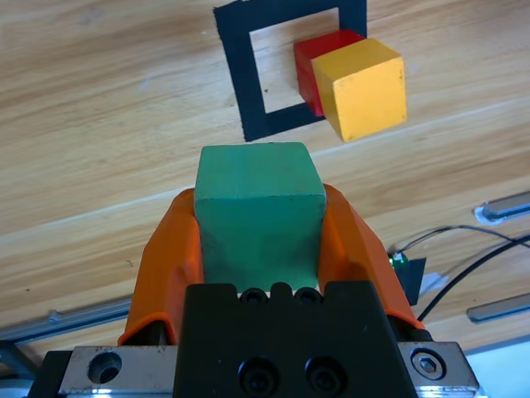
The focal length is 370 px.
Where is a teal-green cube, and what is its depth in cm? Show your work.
Position in the image: (259, 197)
Endpoints: (197, 220), (323, 214)
Apparent span = √((323 − 197)² + (220 − 214)²) = 126 px
True span ≈ 4.2 cm
Depth = focal length × true span ÷ apparent span = 370 × 4.2 ÷ 126 = 12.3 cm
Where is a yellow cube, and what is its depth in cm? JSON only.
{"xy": [360, 75], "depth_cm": 18.9}
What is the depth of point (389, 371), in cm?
6.2
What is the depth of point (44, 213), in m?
0.309
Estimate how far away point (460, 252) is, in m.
0.411
